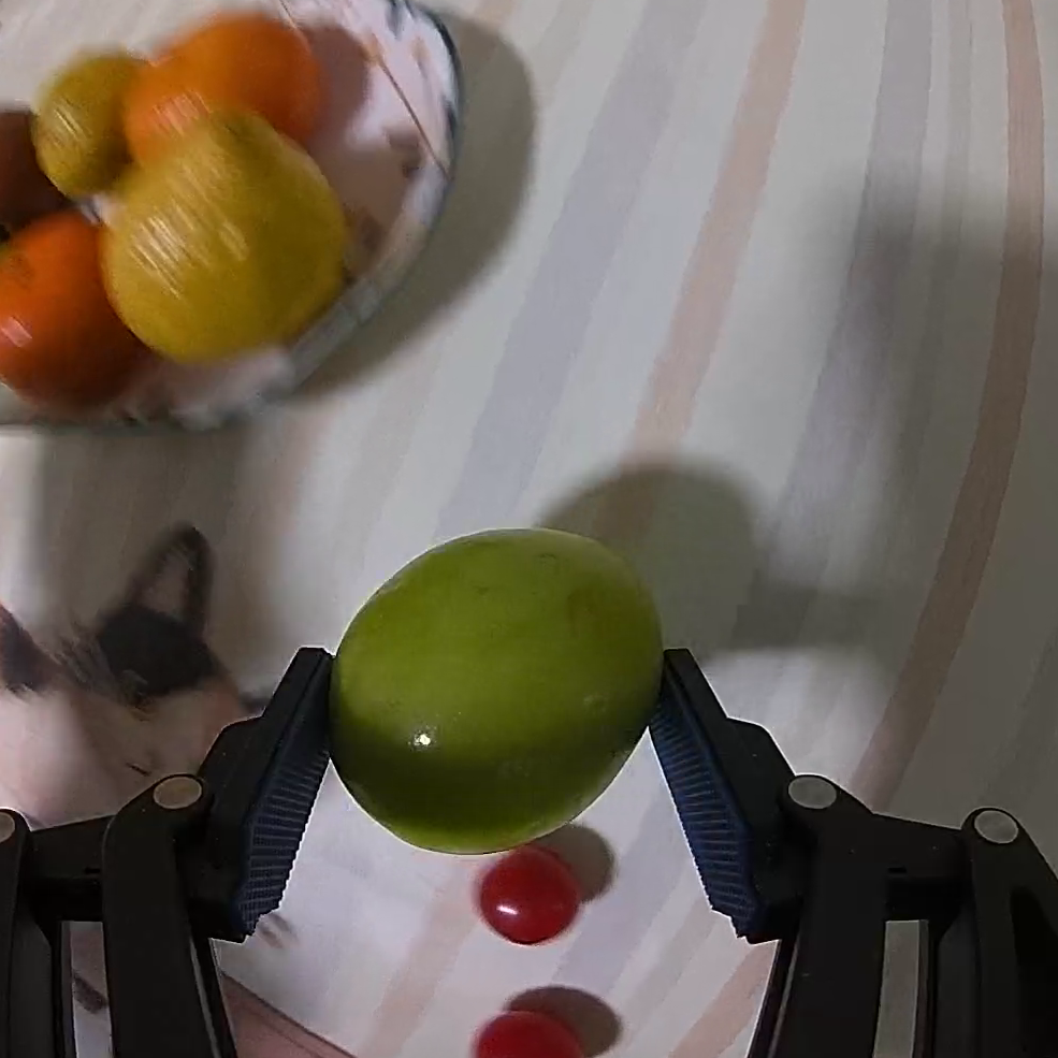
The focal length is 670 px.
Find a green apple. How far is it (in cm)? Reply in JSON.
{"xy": [498, 676], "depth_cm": 9.0}
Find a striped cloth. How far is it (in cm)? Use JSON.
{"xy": [857, 274], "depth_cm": 14.5}
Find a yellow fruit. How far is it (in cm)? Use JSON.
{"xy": [225, 245], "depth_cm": 12.8}
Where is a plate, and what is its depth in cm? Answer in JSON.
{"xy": [386, 138], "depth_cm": 17.6}
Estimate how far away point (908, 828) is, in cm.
6.4
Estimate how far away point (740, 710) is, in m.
0.144
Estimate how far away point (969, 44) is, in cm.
13.6
